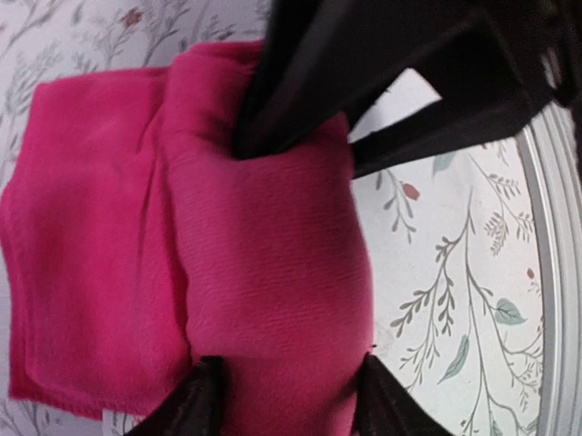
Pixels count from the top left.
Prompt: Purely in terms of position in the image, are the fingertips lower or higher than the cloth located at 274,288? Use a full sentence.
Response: The fingertips are lower in the image.

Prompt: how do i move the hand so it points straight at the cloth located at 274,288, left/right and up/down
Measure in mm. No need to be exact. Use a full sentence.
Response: The end effector points straight at the cloth located at 274,288 after shifting 4 mm left and 39 mm up.

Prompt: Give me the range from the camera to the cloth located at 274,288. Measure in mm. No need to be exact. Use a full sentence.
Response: The range from the camera to the cloth located at 274,288 is 74 mm.

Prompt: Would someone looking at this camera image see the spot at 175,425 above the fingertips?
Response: No.

